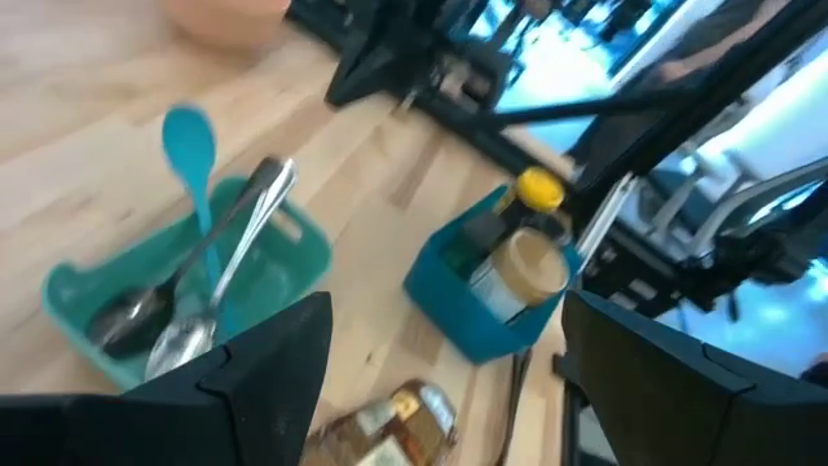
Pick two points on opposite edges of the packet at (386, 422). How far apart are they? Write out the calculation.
Physical size ≈ 8.9 cm
Endpoints: (330, 422), (454, 422)
Apparent size = 454 − 330 = 124 px
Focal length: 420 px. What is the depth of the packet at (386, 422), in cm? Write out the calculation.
Distance from the camera = focal length × physical size / apparent size = 420 × 8.9 / 124 = 30.1 cm
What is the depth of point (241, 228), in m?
0.31
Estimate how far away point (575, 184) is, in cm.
66.0
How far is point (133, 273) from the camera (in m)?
0.28
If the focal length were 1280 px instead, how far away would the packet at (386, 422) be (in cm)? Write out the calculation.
Distance from the camera = focal length × physical size / apparent size = 1280 × 8.9 / 124 = 91.9 cm
